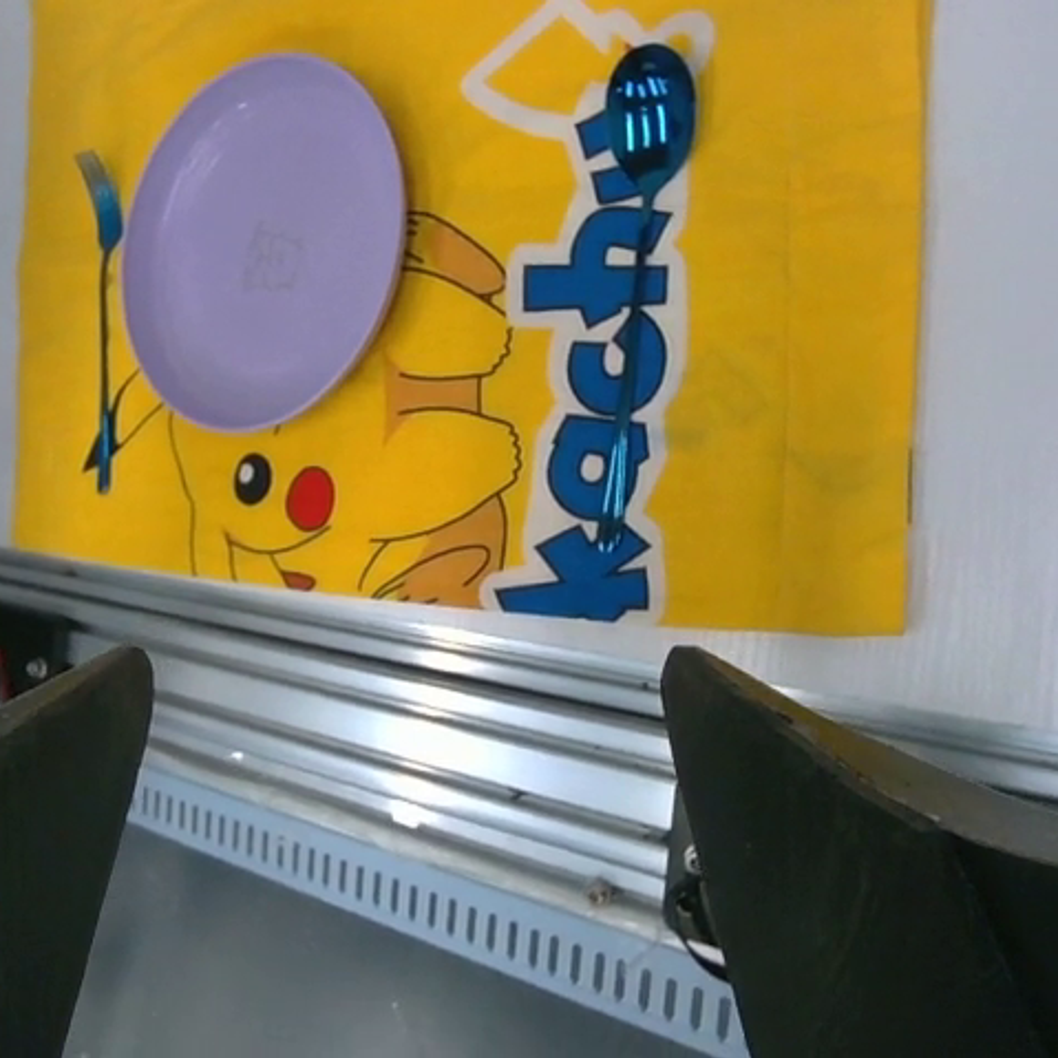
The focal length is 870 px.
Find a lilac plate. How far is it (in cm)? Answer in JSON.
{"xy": [266, 226], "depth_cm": 47.8}
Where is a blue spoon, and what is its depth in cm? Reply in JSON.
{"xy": [650, 109], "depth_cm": 34.7}
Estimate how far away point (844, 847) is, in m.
0.087
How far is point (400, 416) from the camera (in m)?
0.434
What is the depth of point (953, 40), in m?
0.311
